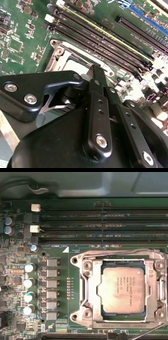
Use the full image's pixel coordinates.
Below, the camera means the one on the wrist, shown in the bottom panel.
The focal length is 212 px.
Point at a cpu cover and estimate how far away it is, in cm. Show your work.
Location: (158, 291)
Opposite edges: (79, 289), (167, 289)
Size in pixels = 167 - 79 = 88 px
Actual size ~ 8.3 cm
Depth = focal length * actual size / size in pixels = 212 * 8.3 / 88 = 20.0 cm
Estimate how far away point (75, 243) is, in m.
0.211
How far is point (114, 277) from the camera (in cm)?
20.0
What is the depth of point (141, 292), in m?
0.197
